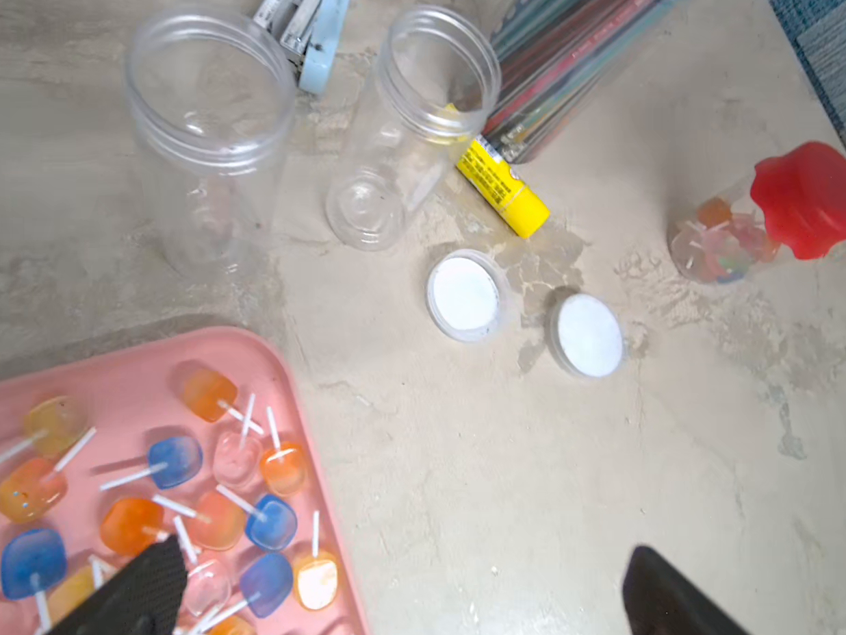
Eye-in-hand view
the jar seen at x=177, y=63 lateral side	left
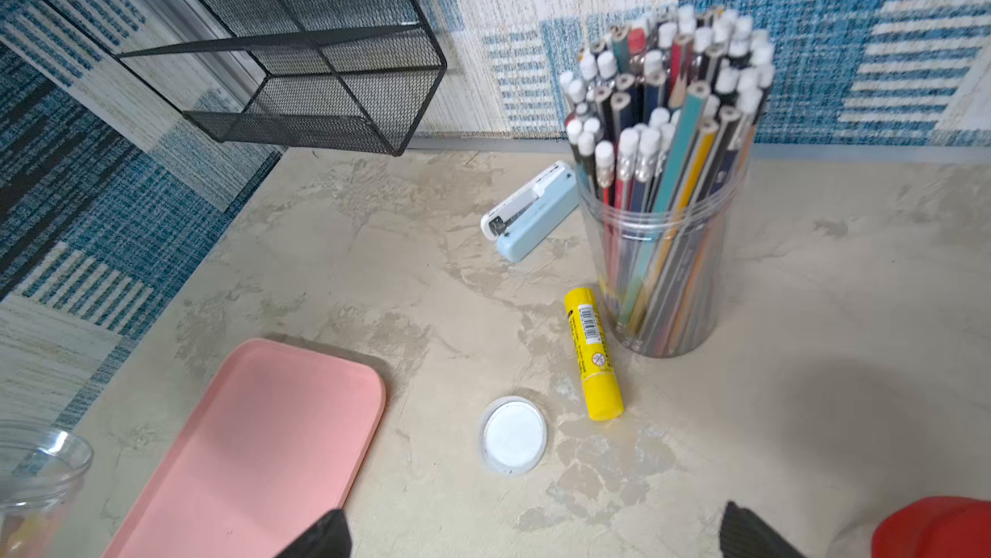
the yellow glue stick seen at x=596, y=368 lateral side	right
